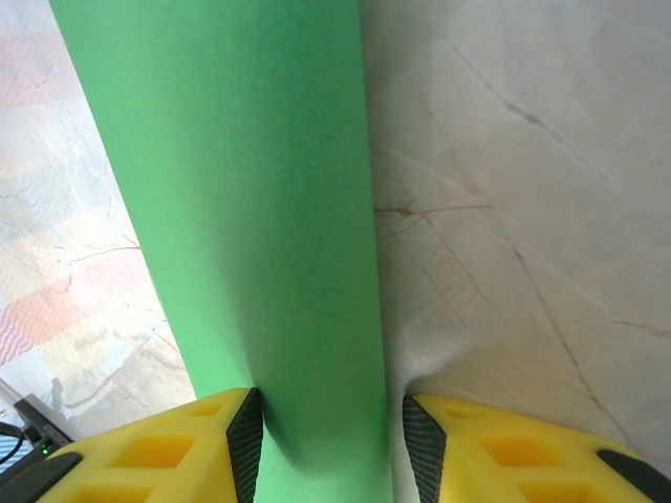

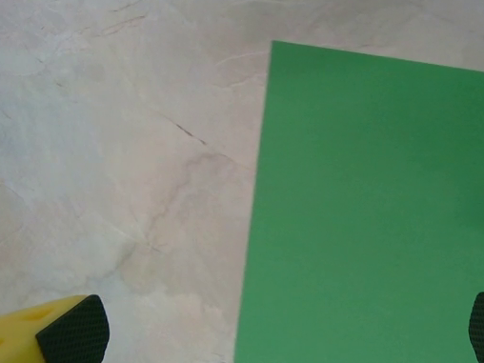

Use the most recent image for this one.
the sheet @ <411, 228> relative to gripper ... right 1.6 inches, up 0.0 inches, forward 1.4 inches
